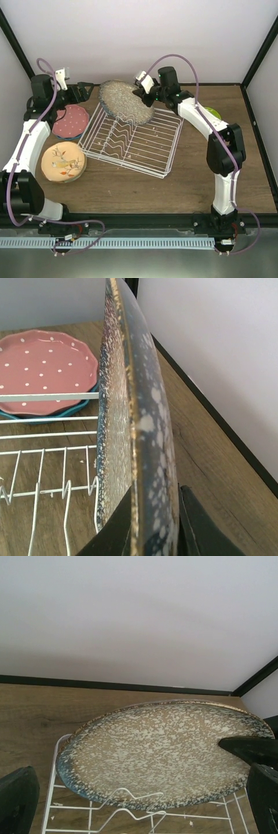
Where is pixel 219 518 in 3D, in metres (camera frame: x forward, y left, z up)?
(0.314, -0.116, -0.146)

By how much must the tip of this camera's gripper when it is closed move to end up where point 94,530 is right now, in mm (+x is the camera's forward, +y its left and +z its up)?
(194, 65, -110)

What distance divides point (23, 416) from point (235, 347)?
36.8 centimetres

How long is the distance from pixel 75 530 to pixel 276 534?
0.279 meters

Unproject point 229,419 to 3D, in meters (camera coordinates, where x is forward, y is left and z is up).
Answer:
(0.446, -0.183, -0.005)

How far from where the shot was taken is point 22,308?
56.5 cm

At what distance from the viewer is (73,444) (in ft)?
1.188

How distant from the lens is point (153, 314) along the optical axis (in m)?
0.590

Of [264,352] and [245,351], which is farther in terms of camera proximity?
[245,351]

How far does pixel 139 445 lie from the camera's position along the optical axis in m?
0.049

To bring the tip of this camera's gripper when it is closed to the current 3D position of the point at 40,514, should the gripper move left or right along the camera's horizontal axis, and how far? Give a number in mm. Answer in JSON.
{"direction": "left", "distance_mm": 133}

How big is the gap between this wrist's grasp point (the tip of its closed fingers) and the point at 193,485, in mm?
267

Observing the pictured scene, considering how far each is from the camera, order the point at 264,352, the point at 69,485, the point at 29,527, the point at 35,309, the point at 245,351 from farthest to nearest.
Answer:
1. the point at 35,309
2. the point at 245,351
3. the point at 264,352
4. the point at 69,485
5. the point at 29,527

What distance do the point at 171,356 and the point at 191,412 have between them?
19.4cm

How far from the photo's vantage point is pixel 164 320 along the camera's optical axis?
1.821ft

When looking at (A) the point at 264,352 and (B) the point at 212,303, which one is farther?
(B) the point at 212,303

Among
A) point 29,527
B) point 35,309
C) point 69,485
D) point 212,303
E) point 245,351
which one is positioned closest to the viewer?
point 29,527

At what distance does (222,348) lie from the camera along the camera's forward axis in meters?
0.414

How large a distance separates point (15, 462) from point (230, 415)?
380 mm

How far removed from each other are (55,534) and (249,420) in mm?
354

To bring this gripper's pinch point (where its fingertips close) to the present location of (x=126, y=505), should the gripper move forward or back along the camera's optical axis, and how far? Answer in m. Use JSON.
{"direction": "back", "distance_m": 0.022}

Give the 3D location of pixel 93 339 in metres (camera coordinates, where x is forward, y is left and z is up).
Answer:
(0.544, 0.109, 0.185)

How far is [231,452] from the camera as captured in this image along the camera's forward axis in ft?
1.273

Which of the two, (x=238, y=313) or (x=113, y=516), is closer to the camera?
(x=113, y=516)

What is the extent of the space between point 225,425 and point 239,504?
0.541 feet

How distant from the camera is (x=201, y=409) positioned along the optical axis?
444mm

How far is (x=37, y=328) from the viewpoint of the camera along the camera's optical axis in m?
0.543
